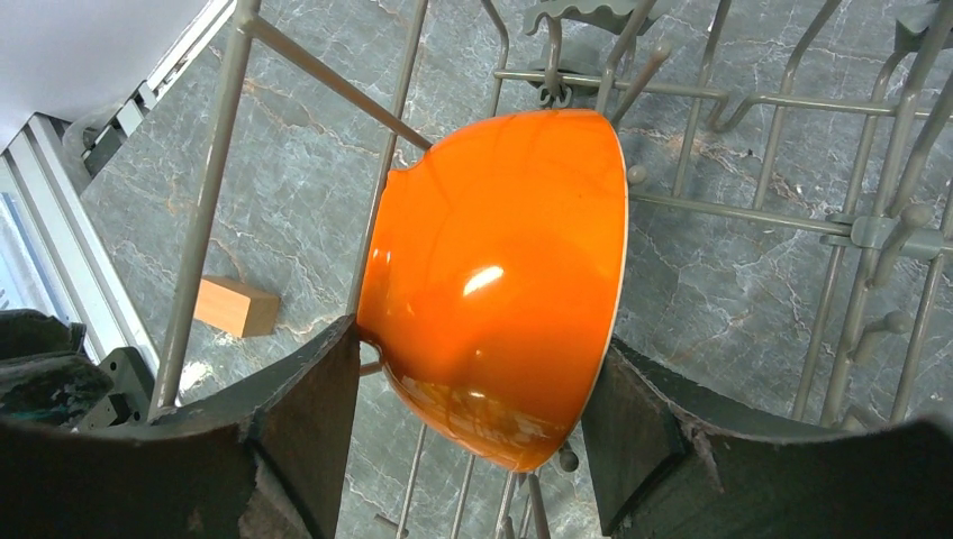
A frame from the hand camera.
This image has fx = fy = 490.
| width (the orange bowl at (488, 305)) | 6.6 centimeters. |
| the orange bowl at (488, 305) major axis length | 9.5 centimeters. |
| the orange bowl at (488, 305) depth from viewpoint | 11.5 centimeters. |
